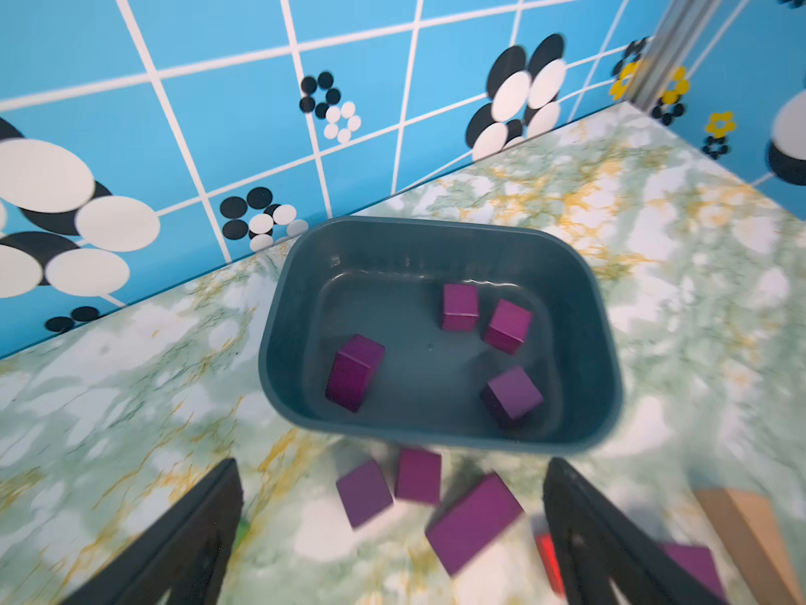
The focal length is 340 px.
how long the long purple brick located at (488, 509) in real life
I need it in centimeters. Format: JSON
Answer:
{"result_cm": 6}
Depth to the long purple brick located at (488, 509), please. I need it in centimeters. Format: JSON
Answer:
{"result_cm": 23}
